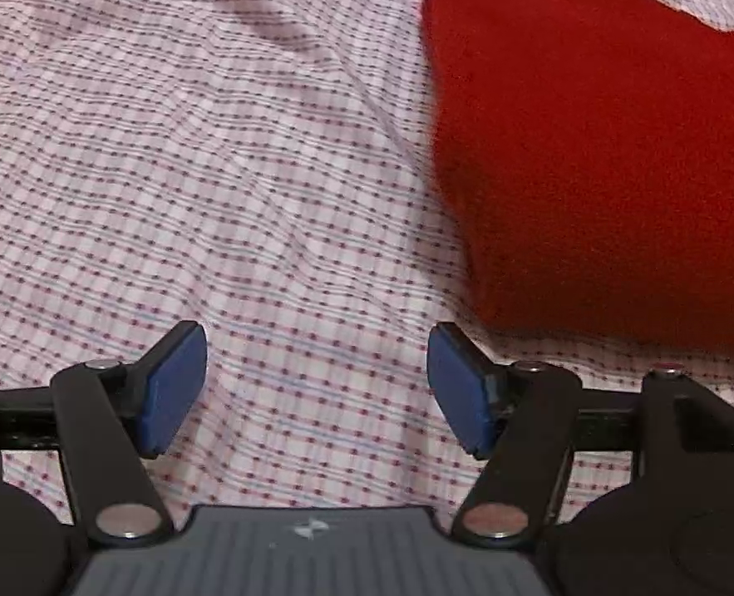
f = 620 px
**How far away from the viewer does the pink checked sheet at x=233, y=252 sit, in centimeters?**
~21.2cm

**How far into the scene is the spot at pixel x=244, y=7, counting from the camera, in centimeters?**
~27.5cm

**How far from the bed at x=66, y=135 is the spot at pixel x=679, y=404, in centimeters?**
~24.0cm

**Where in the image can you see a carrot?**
not found

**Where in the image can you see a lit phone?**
lit phone not found

